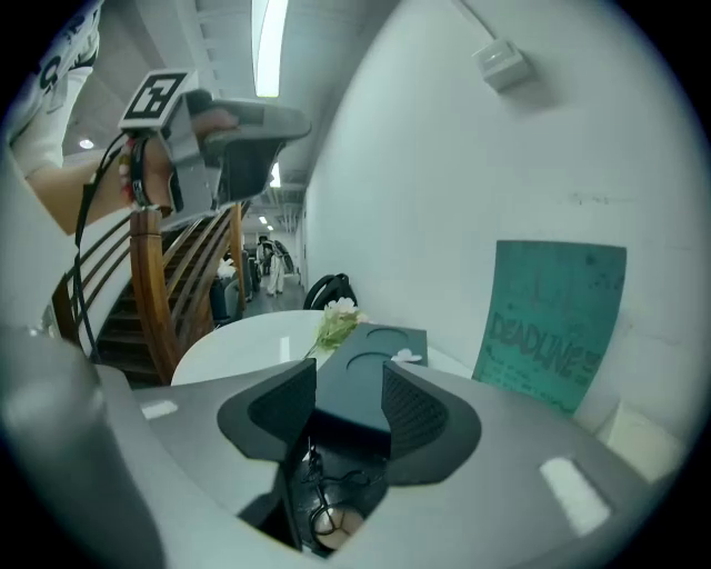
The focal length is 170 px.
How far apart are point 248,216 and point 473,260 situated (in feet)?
14.242

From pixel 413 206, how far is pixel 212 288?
2.144 metres

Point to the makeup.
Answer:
[330, 520]

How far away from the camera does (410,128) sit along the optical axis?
37.3 cm

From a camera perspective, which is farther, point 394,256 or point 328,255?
point 328,255

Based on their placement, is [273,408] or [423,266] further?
[423,266]

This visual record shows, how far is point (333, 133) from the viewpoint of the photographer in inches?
43.05

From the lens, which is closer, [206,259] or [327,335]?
[327,335]

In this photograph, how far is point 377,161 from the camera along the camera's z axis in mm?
565

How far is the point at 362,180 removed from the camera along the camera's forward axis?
699mm

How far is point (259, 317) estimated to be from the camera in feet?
1.849

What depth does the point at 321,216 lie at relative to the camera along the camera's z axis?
1.648m

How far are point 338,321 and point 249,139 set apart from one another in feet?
1.219

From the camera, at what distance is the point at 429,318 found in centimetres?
39.9

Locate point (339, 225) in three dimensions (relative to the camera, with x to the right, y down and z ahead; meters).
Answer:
(-0.090, -0.361, 1.069)

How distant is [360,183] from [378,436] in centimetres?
84.5

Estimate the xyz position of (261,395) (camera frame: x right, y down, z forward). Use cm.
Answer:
(-4.0, 5.0, 5.9)

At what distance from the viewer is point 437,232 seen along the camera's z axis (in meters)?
0.358
